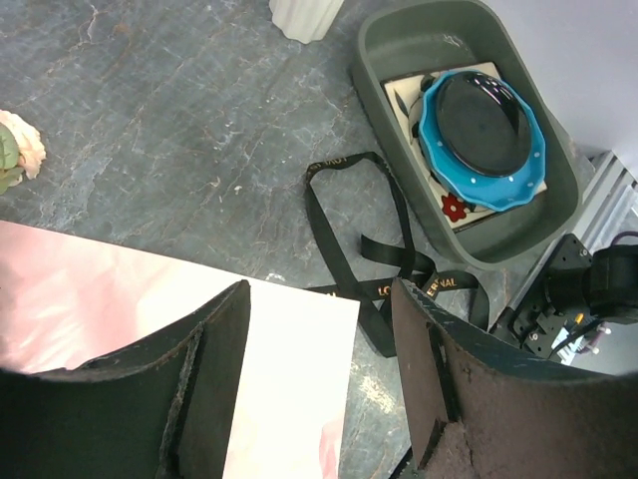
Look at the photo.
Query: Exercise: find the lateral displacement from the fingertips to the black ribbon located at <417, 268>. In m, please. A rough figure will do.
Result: right by 0.12 m
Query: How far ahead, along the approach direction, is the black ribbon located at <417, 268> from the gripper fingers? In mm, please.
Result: about 202 mm
